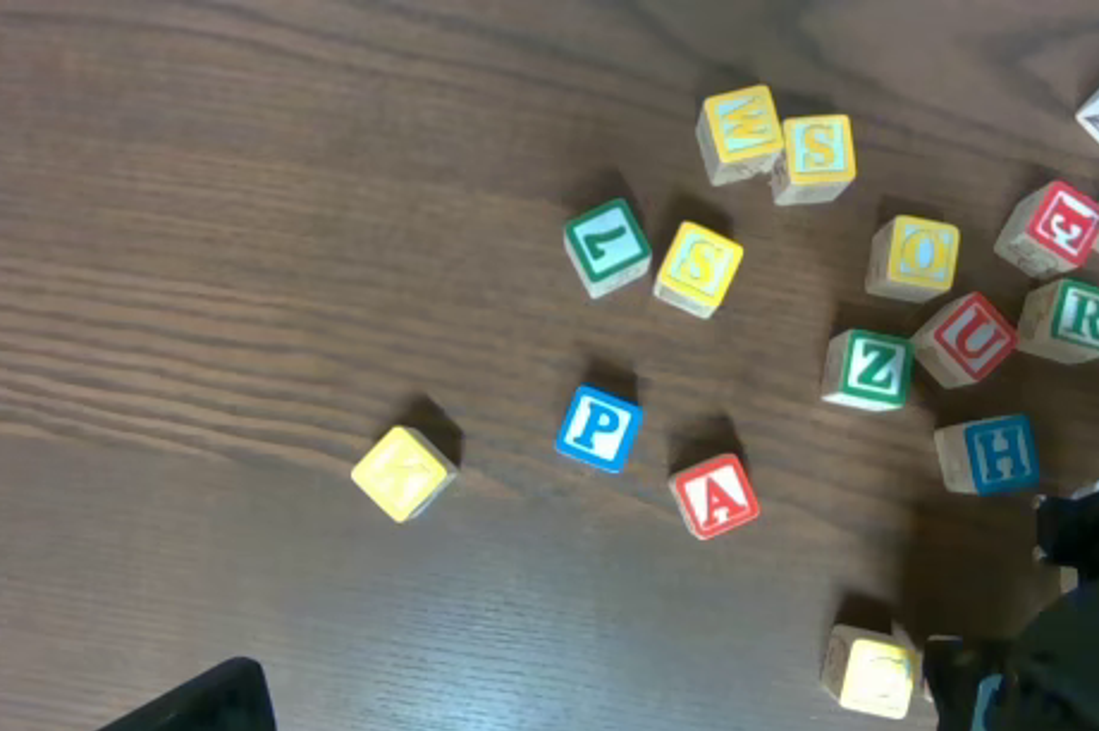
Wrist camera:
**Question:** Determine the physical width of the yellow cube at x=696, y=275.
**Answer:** The yellow cube at x=696, y=275 is roughly 2.9 cm across.

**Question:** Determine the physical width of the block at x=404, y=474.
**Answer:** The block at x=404, y=474 is roughly 3.3 cm across.

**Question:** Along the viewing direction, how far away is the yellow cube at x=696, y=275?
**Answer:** The estimated depth of the yellow cube at x=696, y=275 from the camera is 33.9 cm.

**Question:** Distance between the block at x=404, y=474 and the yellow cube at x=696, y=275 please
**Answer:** The estimated distance from the yellow cube at x=696, y=275 to the block at x=404, y=474 is 15.2 cm.

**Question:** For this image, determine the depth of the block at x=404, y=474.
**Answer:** The distance from the camera to the block at x=404, y=474 is 33.0 cm.

